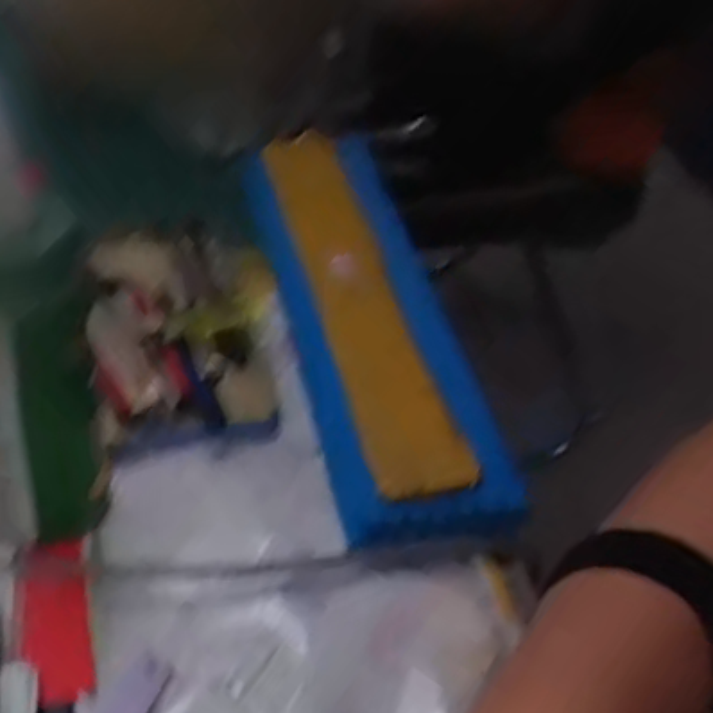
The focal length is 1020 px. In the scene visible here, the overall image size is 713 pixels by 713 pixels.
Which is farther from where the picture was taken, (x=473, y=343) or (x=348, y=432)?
(x=473, y=343)

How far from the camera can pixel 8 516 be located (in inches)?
17.11

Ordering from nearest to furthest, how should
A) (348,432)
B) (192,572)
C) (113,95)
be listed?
(192,572), (348,432), (113,95)

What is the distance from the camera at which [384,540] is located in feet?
1.462

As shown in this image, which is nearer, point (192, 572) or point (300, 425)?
point (192, 572)

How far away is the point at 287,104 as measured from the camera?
26.98 inches

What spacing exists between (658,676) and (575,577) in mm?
42

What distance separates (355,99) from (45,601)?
45.3 centimetres

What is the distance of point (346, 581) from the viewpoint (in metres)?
0.438

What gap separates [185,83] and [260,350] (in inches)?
8.12

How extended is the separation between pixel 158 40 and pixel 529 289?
74.7 cm

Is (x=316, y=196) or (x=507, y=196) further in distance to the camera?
(x=507, y=196)

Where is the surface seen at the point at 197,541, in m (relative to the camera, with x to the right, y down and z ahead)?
(-0.071, 0.083, 0.453)

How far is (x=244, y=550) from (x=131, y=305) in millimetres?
187

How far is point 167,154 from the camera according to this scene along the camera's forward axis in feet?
2.339

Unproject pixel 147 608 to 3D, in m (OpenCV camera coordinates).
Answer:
(-0.089, 0.107, 0.425)

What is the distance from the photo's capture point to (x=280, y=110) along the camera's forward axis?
0.686 metres

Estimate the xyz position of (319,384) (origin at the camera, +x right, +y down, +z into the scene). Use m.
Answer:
(-0.019, 0.014, 0.512)

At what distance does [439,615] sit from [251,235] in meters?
0.295

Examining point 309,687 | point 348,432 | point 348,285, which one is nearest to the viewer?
point 309,687

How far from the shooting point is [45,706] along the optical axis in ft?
1.262

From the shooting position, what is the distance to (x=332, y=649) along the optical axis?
0.410 m

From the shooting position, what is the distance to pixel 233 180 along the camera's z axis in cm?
68.8
